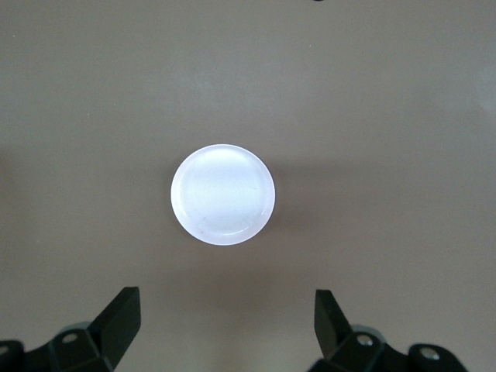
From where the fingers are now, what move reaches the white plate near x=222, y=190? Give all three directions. 35 mm left, 10 mm up and 387 mm forward.
